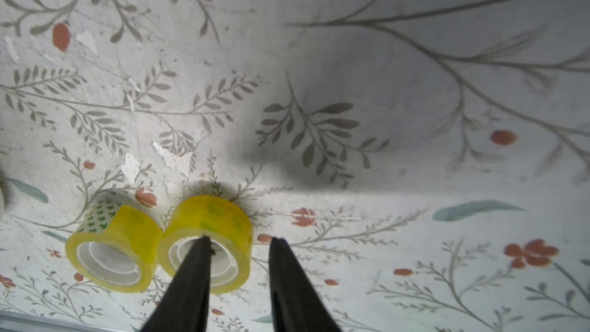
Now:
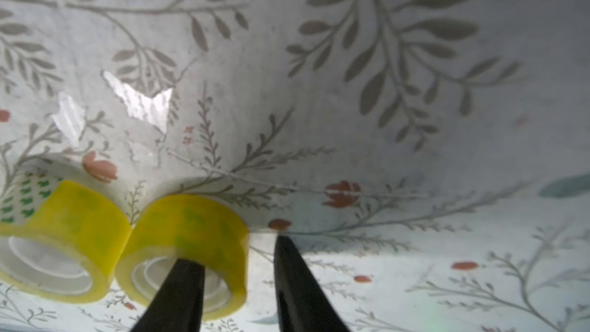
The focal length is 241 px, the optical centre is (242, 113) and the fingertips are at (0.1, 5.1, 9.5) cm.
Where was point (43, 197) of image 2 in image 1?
[110, 216]
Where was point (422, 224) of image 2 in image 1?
[362, 239]
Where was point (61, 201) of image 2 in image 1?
[121, 219]
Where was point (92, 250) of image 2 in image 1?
[141, 251]
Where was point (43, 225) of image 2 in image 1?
[112, 234]
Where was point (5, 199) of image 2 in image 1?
[89, 217]
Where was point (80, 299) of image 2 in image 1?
[131, 289]
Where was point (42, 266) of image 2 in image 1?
[107, 265]
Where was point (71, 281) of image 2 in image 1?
[126, 276]
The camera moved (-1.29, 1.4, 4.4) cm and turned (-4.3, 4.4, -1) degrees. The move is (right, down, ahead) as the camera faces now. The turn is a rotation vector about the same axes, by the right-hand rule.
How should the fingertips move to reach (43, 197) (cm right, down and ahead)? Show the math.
In image 1: (110, 216)
Lens distortion: small
Corrected for the turn = (110, 216) rotated by (4.3, -4.4, 1) degrees = (87, 197)
Shift in x = 87 - 43 = 44 px
Pixels from centre = 87 - 242 = -155 px
Depth = (focal length * move right - pixels from centre * move ahead) / shift = (241 * (-1.29) - (-155) * 4.4) / 44 = (-310.89 - (-682)) / 44 = 371.11 / 44 = 8.4 cm
Right of the camera = (x - centre x) * depth / focal length = (43 - 242) * 8.4 / 241 = -6.9 cm
Down from the camera = (y - centre y) * depth / focal length = (197 - 113) * 8.4 / 241 = 2.9 cm
From the fingertips = (right, down, depth) - fingertips = (-6.9, 2.9, 8.4) - (0.1, 5.1, 9.5) = (-7.0, -2.2, -1.1) cm
Between the fingers? no
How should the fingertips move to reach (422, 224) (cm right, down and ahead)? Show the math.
In image 1: (362, 239)
Lens distortion: small
Corrected for the turn = (362, 239) rotated by (4.3, -4.4, 1) degrees = (334, 215)
Shift in x = 334 - 422 = -88 px
Pixels from centre = 334 - 242 = 92 px
Depth = (focal length * move right - pixels from centre * move ahead) / shift = (241 * (-1.29) - 92 * 4.4) / (-88) = (-310.89 - 404.8) / (-88) = -715.69 / (-88) = 8.1 cm
Right of the camera ≈ 6.1 cm
Down from the camera ≈ 3.5 cm
From the fingertips = (right, down, depth) - fingertips = (6.1, 3.5, 8.1) - (0.1, 5.1, 9.5) = (6.0, -1.6, -1.4) cm
Between the fingers? no
